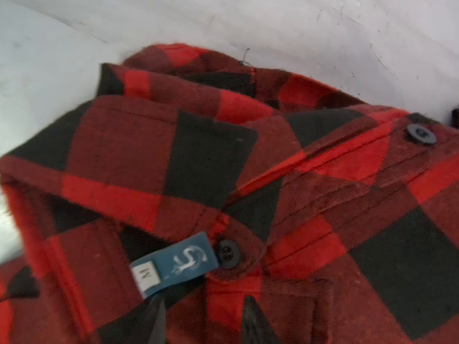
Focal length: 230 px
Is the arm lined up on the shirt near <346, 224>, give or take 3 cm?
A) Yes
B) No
B
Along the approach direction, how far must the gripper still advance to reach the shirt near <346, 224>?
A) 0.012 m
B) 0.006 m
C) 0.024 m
C
